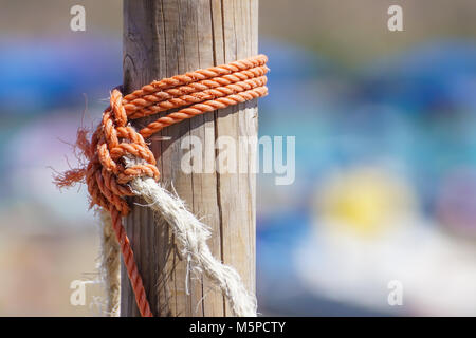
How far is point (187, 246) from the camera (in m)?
1.502
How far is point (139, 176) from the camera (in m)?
1.514
